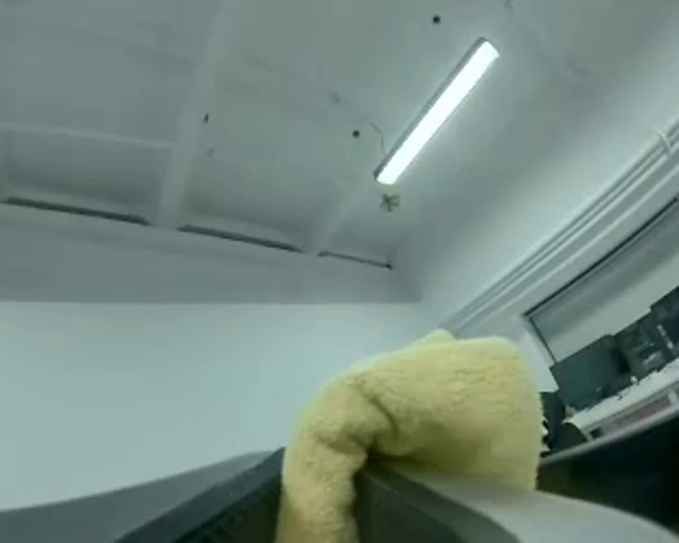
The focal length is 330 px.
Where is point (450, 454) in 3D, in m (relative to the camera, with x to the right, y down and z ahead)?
(0.029, 0.046, 0.075)

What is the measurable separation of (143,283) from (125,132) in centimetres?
114.3

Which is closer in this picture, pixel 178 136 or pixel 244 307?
pixel 178 136

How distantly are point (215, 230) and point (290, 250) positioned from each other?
825 mm

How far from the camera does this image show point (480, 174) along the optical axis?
3.302 m

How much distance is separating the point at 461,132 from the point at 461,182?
24.60 inches

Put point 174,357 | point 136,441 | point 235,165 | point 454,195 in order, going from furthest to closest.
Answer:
point 454,195, point 235,165, point 174,357, point 136,441

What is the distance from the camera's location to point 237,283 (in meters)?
2.801

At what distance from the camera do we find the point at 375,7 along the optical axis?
6.228 feet

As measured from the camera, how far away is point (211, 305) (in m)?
2.515

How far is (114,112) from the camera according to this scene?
1.887m

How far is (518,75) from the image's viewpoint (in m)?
2.585

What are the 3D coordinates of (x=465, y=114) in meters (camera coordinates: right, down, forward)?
(1.169, -1.448, 2.830)

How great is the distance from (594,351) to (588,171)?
1.562 m

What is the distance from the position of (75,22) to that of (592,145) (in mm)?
3947

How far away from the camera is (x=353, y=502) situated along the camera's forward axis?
79 mm

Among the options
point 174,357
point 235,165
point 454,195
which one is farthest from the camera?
point 454,195

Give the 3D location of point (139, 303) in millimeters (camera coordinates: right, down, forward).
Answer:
(-1476, 226, 2183)

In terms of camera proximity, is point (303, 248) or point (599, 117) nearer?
point (599, 117)

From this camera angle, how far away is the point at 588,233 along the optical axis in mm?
2440

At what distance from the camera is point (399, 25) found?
6.708 ft

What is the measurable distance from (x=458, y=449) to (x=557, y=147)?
3.532 meters

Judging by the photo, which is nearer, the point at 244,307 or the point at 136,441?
the point at 136,441
